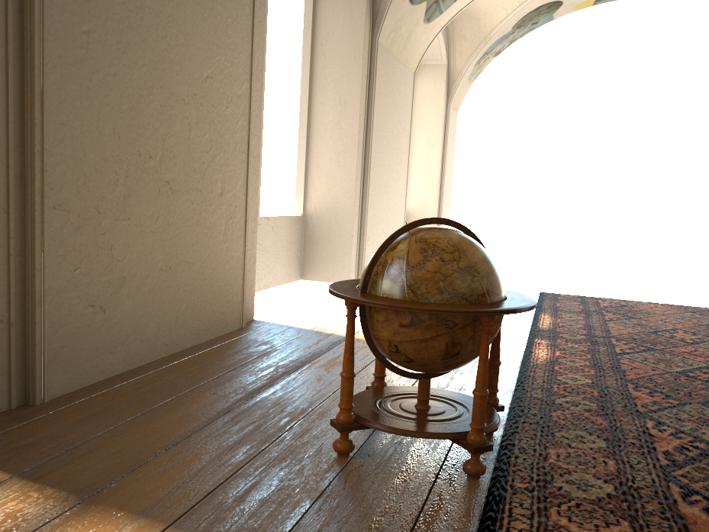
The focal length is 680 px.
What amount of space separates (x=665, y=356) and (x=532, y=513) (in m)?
4.63

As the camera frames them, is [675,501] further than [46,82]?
No

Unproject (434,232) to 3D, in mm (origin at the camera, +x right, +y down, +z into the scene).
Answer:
(474, -198, 3998)

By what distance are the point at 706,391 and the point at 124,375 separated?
4.95m

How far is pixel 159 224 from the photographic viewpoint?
5858mm

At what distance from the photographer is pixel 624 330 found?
8.68 m

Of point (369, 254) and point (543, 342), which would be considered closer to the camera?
point (543, 342)

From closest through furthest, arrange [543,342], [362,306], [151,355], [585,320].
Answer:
1. [362,306]
2. [151,355]
3. [543,342]
4. [585,320]

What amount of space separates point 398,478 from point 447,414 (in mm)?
621

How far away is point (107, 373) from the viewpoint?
534 centimetres

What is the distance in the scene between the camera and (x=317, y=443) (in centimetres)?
421

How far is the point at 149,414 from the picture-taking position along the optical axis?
14.9ft

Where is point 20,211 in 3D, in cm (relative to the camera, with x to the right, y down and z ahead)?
(-219, -36, 447)

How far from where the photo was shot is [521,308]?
12.3 feet

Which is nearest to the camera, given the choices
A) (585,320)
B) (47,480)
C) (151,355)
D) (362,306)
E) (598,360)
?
(47,480)

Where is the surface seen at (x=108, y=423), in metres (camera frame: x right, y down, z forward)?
(-1.58, 1.01, 4.34)

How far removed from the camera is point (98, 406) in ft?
15.3

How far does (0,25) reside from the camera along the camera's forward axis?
4.21 meters

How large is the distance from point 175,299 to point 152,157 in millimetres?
1314

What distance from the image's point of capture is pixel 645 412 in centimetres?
515

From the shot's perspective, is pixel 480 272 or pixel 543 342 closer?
pixel 480 272

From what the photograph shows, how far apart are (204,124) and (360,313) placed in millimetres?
3303

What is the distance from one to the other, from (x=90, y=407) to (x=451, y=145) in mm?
16766
